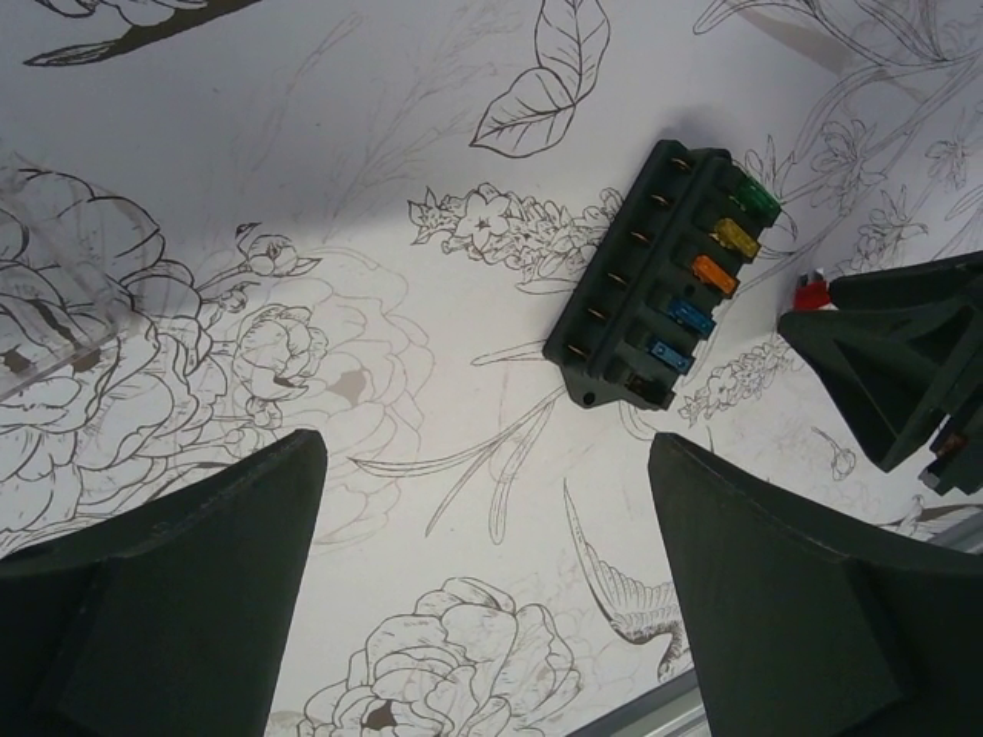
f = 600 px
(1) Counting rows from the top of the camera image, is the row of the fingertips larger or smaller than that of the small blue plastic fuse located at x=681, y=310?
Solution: The row number is larger for the fingertips.
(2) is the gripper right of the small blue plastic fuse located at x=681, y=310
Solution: no
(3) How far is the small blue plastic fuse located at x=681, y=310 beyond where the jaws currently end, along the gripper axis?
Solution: It's 2.7 inches.
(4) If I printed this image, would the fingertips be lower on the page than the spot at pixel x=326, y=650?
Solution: No.
